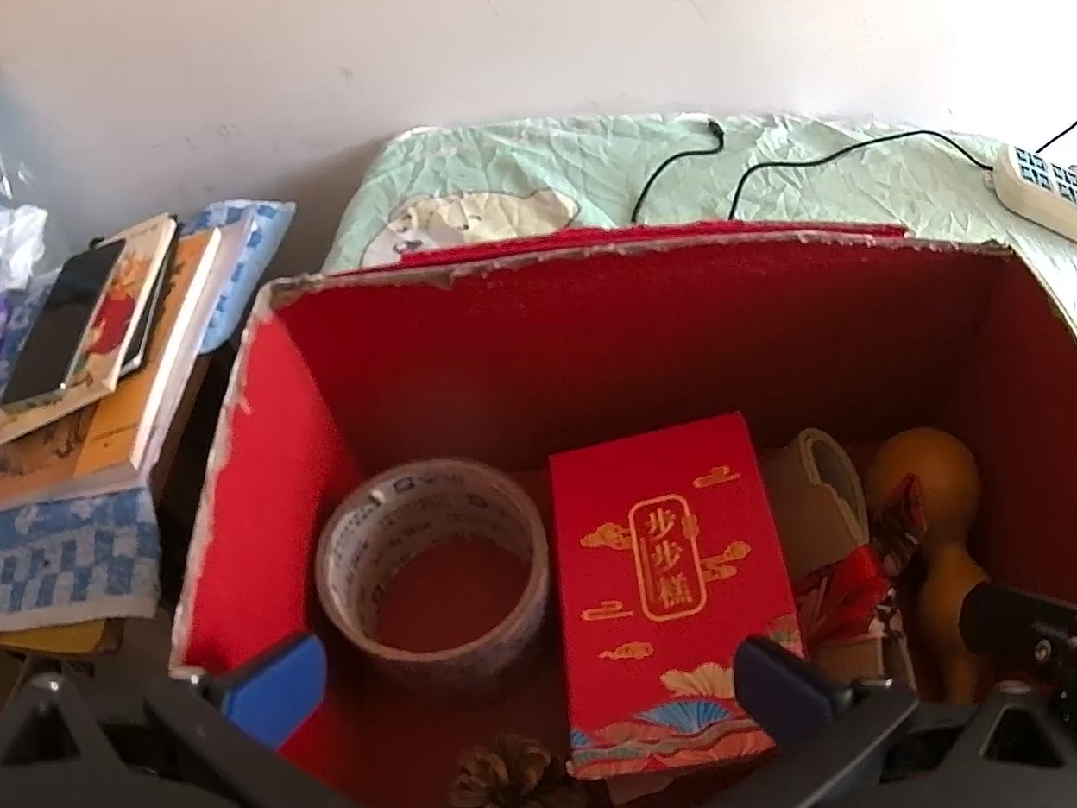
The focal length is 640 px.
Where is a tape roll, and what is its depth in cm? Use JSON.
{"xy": [420, 504], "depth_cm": 25.9}
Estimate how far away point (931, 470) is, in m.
0.228
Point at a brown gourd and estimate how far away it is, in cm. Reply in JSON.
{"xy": [928, 453], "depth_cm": 23.1}
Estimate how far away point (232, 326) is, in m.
0.443
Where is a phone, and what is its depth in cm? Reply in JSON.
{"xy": [47, 356], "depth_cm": 37.1}
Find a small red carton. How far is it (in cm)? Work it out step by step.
Pixel: (670, 558)
Endpoints: (561, 603), (790, 587)
Span in pixels = sqrt((790 - 561)^2 + (603 - 587)^2) = 230 px
Real span: about 8.0 cm
Distance from the camera = focal length * real span / span in pixels = 640 * 8.0 / 230 = 22.3 cm
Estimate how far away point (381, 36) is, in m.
0.453
